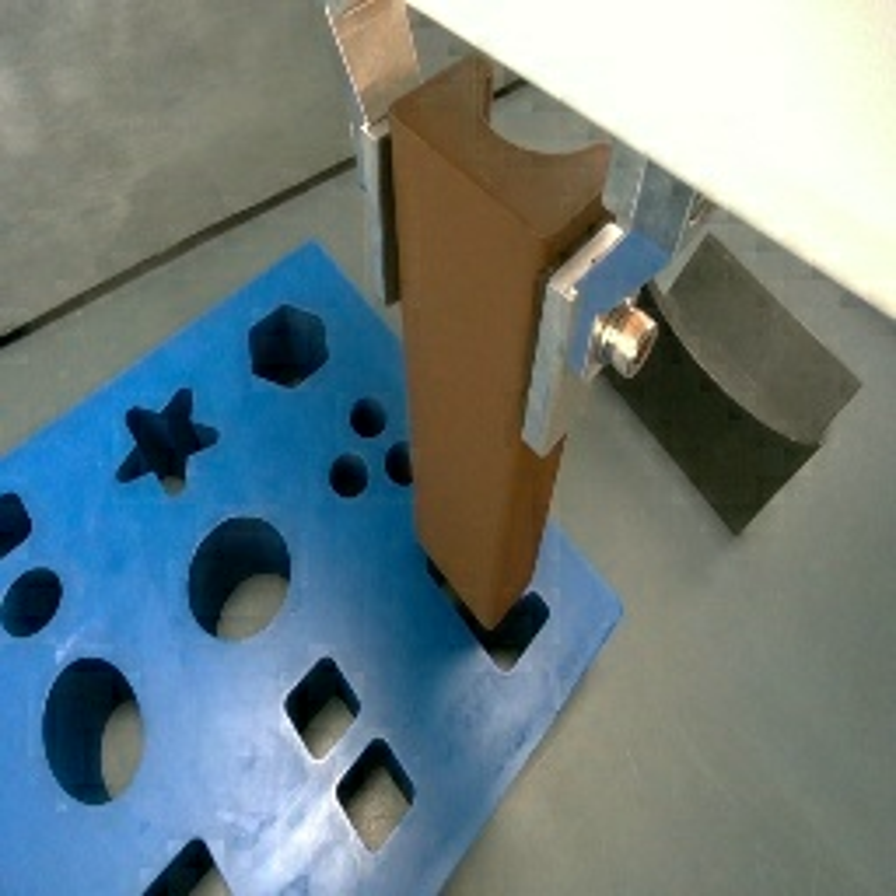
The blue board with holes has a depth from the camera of 222 mm.
